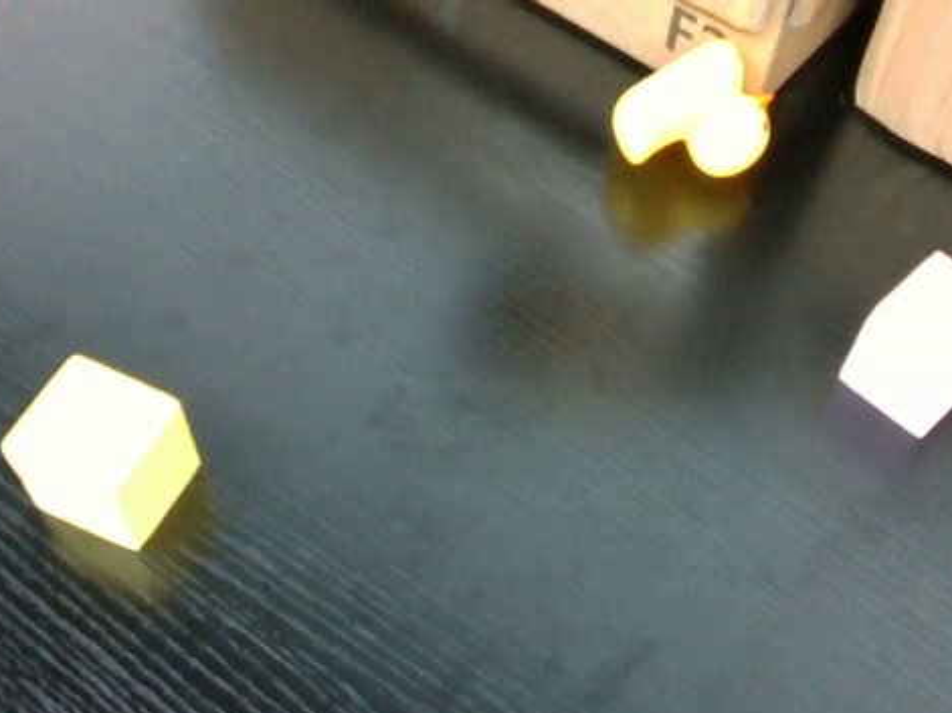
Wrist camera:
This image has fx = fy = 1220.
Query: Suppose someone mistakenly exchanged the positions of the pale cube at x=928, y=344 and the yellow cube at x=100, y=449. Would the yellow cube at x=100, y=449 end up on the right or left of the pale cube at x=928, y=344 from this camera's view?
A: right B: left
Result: A
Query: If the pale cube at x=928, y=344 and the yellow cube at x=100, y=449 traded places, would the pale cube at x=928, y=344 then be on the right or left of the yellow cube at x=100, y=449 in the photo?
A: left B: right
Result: A
